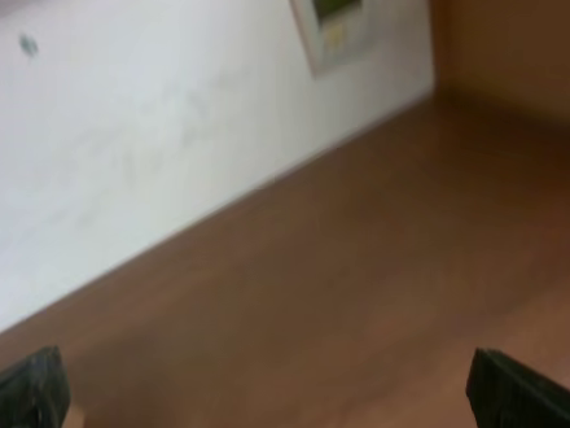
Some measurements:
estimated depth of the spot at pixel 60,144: 55.9 centimetres
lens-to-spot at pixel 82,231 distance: 63.0 centimetres
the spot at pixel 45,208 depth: 59.1 centimetres
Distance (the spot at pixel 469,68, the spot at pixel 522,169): 23.2 centimetres
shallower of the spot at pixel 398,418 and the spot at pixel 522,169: The spot at pixel 398,418
